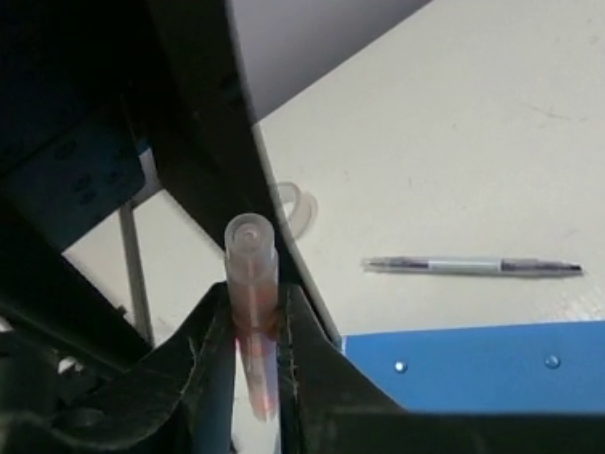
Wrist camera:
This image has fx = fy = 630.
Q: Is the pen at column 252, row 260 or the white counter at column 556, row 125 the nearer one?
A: The pen.
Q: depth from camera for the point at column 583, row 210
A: About 15.6 inches.
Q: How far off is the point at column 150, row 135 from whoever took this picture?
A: About 6.6 inches.
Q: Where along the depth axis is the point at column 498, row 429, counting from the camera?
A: About 1.3 inches.
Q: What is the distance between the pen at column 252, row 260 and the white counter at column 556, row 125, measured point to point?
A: About 14.7 inches.
